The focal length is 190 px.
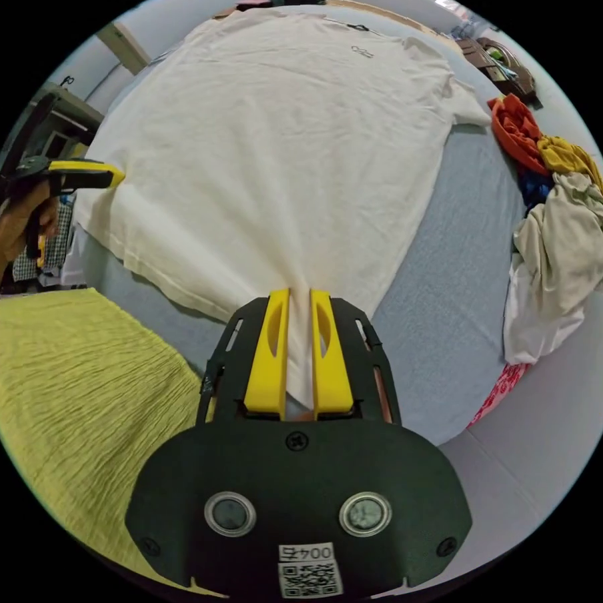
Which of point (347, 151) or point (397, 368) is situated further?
point (397, 368)

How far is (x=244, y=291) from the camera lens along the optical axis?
0.19 m

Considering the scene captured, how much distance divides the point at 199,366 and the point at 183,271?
0.379ft

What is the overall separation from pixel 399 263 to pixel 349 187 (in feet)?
0.33

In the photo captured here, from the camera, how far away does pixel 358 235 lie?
0.605ft

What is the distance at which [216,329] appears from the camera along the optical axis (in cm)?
19.7

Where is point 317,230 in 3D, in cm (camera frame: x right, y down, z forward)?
(1.7, -7.3, 18.3)

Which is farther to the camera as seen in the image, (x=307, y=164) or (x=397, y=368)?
(x=397, y=368)

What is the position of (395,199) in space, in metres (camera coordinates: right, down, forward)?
(0.107, -0.116, 0.178)

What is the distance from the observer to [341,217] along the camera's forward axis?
0.595 ft

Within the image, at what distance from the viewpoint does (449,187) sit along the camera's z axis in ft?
0.58

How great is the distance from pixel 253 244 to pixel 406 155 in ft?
0.73

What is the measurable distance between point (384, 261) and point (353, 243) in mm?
40

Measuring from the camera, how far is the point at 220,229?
180mm

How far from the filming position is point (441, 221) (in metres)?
0.18

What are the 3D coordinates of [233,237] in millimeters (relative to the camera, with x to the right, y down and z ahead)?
(-71, -68, 182)

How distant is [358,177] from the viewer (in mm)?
174

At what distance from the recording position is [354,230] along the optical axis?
7.23 inches

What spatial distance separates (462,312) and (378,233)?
0.17 m

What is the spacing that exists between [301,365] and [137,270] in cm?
23.5
